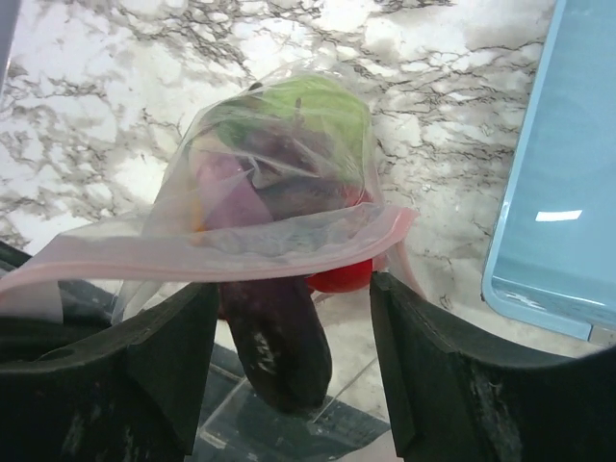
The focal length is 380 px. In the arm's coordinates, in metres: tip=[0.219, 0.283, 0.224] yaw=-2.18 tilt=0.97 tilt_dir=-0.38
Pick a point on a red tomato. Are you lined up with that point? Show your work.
Red tomato: pixel (328, 283)
Where the gripper would land if it went straight down: (378, 267)
Offset right in the picture ~ -0.021 m
Offset up in the picture ~ -0.008 m
Picture right, in the arm's axes = (cos(yaw), sin(yaw)) = (cos(-2.18), sin(-2.18)) = (-0.572, -0.820)
Picture up, in the arm's axes = (-sin(yaw), cos(yaw)) = (0.820, -0.572)
Move = offset right * picture right + offset up * picture up = -0.021 * (-0.572, -0.820) + (-0.008) * (0.820, -0.572) = (0.005, 0.022) m
New position = tip + move = (0.219, 0.283) + (0.005, 0.022) = (0.224, 0.305) m
Distance to move = sqrt(0.005**2 + 0.022**2) = 0.023 m
Lined up (within 0.02 m)? 0.023 >= 0.02, so no
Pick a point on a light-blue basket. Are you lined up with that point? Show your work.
Light-blue basket: pixel (551, 264)
Where the gripper would land if it went straight down: (378, 267)
Offset right in the picture ~ 0.140 m
Offset up in the picture ~ 0.002 m
Picture right, in the arm's axes = (cos(yaw), sin(yaw)) = (cos(-2.18), sin(-2.18)) = (-0.572, -0.820)
Picture up, in the arm's axes = (-sin(yaw), cos(yaw)) = (0.820, -0.572)
Move = offset right * picture right + offset up * picture up = 0.140 * (-0.572, -0.820) + 0.002 * (0.820, -0.572) = (-0.078, -0.116) m
New position = tip + move = (0.219, 0.283) + (-0.078, -0.116) = (0.141, 0.167) m
Distance to move = sqrt((-0.078)**2 + (-0.116)**2) = 0.140 m
Lined up (within 0.02 m)? 0.140 >= 0.02, so no
